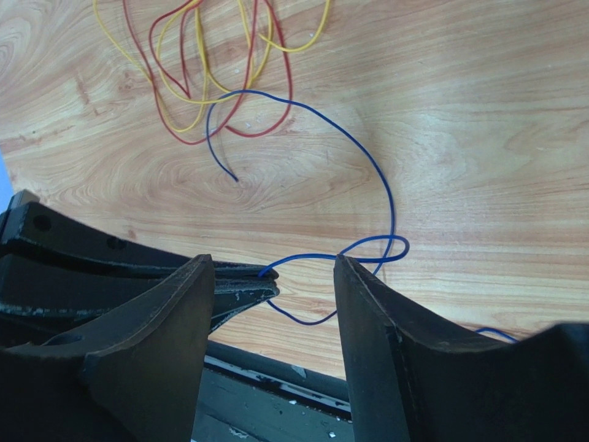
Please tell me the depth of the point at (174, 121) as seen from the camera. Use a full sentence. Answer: The point at (174, 121) has a depth from the camera of 0.352 m.
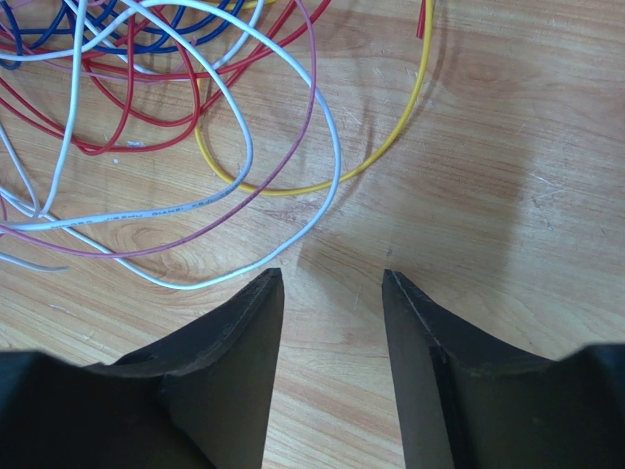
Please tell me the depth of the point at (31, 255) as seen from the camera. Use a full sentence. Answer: The point at (31, 255) has a depth from the camera of 0.217 m.
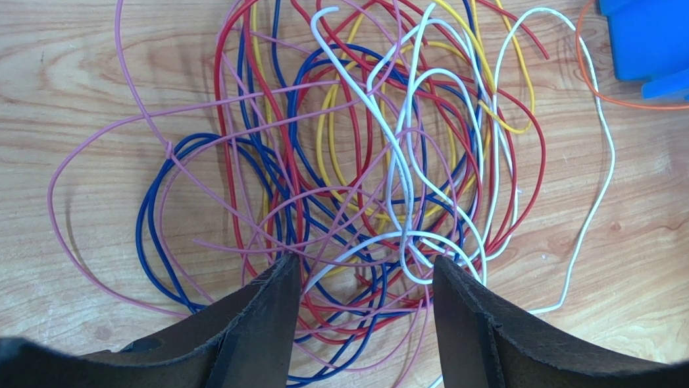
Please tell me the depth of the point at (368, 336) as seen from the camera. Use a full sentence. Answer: The point at (368, 336) has a depth from the camera of 0.181 m.
